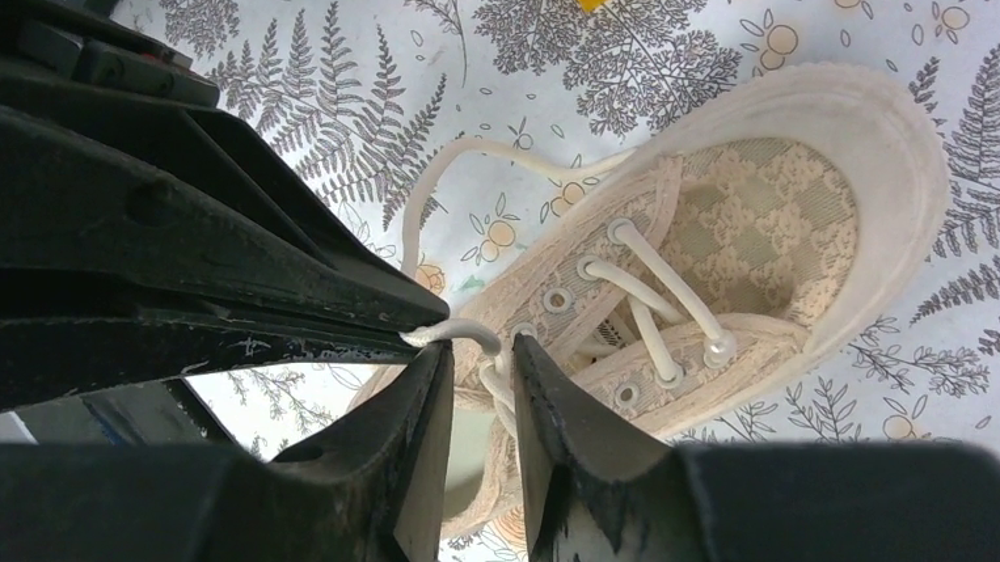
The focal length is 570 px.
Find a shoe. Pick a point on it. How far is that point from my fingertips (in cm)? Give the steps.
Where the fingertips would meet: pixel (482, 344), depth ~ 14.9 cm
Shoe: pixel (751, 229), depth ~ 18.6 cm
Forward = object depth - fingertip depth = 18.6 - 14.9 = 3.7 cm
Right of the fingertips ~ 8.9 cm
Down from the fingertips ~ -3.3 cm
Straight-line distance = sqrt(forward**2 + right**2 + down**2) = sqrt(3.7**2 + 8.9**2 + (-3.3)**2) = 10.2 cm
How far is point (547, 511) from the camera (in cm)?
8.2
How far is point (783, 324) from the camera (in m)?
0.173
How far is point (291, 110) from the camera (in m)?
0.292
